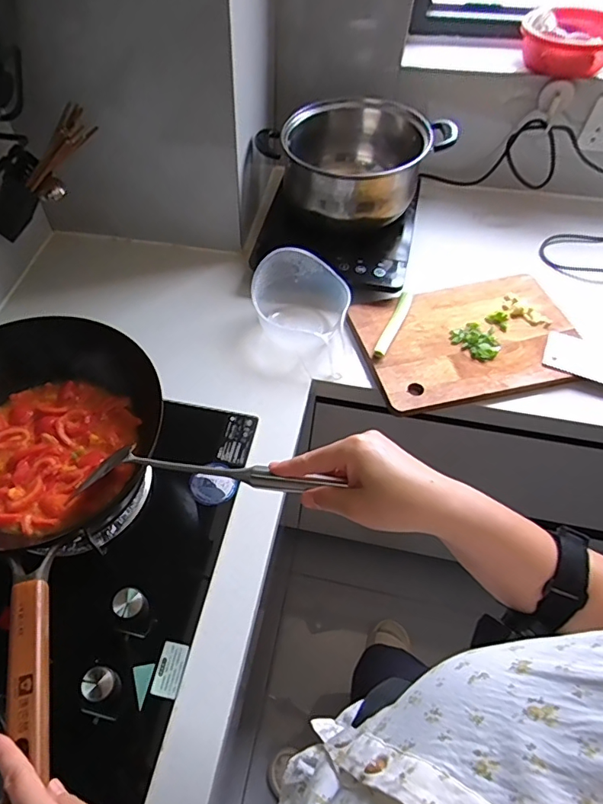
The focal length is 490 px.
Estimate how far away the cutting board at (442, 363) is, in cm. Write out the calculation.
Endpoints: (367, 364), (572, 326)
Real size: about 35.0 cm
Apparent size = sqrt((572 - 367)^2 + (364 - 326)^2) = 208 px
Depth = focal length * real size / apparent size = 490 * 35.0 / 208 = 82.5 cm
